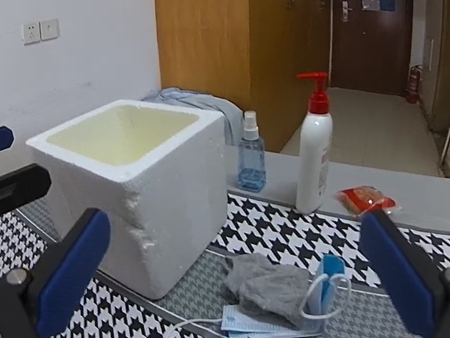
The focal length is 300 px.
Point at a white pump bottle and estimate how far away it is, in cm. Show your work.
Position in the image: (314, 163)
Endpoints: (299, 142), (332, 143)
Size in pixels = √((332 - 299)² + (143 - 142)²) = 33 px
Actual size ≈ 4.5 cm
Depth = focal length · actual size / size in pixels = 300 · 4.5 / 33 = 40.9 cm
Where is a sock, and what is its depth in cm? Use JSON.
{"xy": [269, 287], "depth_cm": 27.0}
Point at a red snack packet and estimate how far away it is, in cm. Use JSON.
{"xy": [367, 198], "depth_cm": 40.2}
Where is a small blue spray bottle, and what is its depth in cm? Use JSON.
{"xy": [251, 158], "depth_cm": 46.9}
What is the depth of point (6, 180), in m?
0.117
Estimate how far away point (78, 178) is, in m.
0.248
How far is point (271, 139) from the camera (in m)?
2.002
